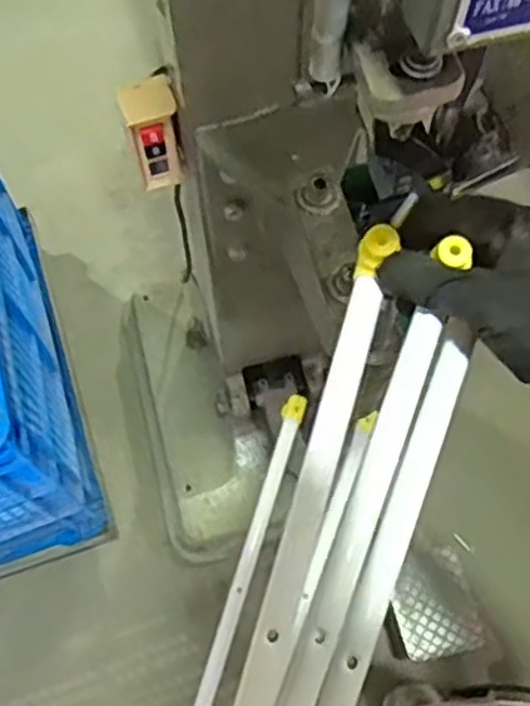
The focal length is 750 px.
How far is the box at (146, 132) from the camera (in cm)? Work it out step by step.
Edges: (141, 80), (172, 186)
Actual span: about 10.3 cm
Span in the image = sqrt((172 - 141)^2 + (186 - 80)^2) = 110 px
Depth = focal length * actual span / span in the image = 750 * 10.3 / 110 = 70.2 cm
